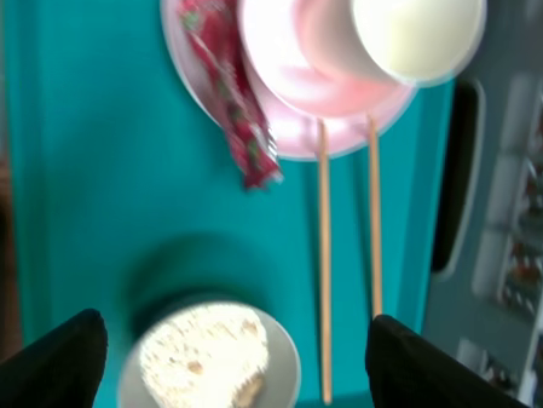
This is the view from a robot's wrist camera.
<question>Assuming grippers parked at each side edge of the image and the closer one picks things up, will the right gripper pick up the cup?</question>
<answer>yes</answer>
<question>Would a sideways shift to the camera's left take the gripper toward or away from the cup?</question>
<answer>away from</answer>
